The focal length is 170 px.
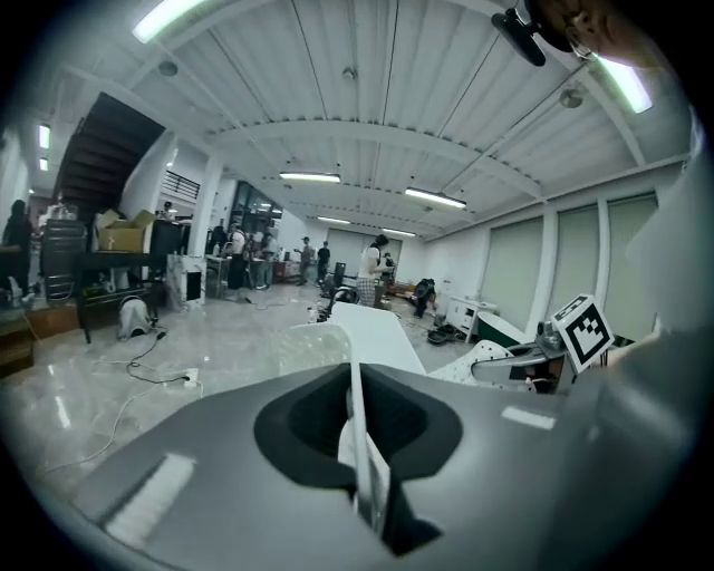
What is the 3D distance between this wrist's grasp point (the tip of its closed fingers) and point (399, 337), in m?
1.365

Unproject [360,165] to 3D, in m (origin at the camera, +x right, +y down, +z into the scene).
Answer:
(0.173, -2.192, 2.788)

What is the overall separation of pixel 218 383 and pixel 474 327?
4.023 meters

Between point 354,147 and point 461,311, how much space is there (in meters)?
3.819

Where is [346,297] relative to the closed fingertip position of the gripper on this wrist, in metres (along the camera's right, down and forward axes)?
(-0.127, 0.283, 3.573)

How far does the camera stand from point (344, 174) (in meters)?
3.216

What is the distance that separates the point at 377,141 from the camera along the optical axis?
1.775 meters

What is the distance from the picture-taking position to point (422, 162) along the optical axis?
229.2 cm

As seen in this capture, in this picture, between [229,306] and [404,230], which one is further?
[404,230]

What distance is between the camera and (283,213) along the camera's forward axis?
509.6 centimetres

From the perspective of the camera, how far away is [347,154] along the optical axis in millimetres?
2496

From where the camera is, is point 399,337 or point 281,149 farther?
point 281,149

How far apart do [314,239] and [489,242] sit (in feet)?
16.421

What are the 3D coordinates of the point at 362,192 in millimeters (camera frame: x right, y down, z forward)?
(255, -2225, 3867)

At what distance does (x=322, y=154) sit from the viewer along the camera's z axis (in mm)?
2573

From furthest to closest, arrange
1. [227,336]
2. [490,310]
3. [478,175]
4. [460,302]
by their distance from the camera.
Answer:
[460,302], [490,310], [478,175], [227,336]

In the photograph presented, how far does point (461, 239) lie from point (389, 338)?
462.9cm

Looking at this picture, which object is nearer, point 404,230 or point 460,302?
point 460,302

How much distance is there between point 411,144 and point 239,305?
3791mm

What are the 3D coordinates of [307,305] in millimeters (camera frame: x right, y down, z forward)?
(-1021, 531, 3775)

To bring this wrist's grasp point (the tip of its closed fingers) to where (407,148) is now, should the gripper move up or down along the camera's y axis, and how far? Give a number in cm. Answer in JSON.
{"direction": "up", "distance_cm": 205.8}

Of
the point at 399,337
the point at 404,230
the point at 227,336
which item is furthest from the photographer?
the point at 404,230

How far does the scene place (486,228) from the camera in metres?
3.373

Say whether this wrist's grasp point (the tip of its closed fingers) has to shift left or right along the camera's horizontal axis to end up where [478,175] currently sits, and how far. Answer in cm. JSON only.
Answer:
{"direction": "right", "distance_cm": 209.1}

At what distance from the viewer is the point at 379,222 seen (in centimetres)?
503.3

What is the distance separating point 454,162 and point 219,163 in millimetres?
4125

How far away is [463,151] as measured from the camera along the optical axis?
5.469ft
